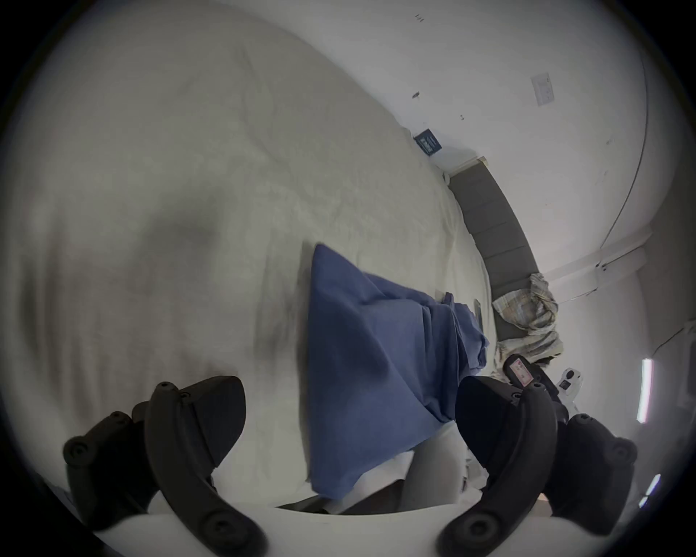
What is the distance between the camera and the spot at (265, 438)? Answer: About 9.2 centimeters.
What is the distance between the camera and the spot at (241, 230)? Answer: About 12.2 centimeters.
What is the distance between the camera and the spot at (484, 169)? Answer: About 98.3 centimeters.
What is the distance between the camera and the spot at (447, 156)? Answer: About 109.7 centimeters.
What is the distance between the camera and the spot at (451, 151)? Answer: About 106.0 centimeters.
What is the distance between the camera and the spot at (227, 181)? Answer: About 12.1 centimeters.
